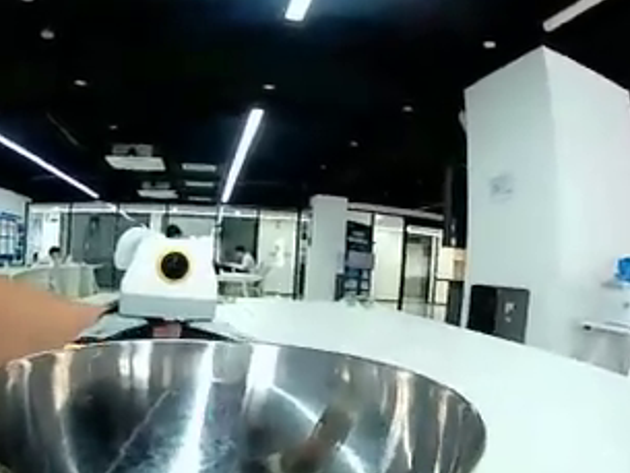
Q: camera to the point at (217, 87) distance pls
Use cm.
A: 411.6
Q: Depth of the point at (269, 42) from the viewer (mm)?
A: 3363
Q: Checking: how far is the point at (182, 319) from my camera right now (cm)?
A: 32.3
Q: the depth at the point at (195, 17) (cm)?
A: 295.5
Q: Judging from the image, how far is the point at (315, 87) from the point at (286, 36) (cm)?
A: 90.3
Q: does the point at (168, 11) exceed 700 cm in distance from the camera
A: No.
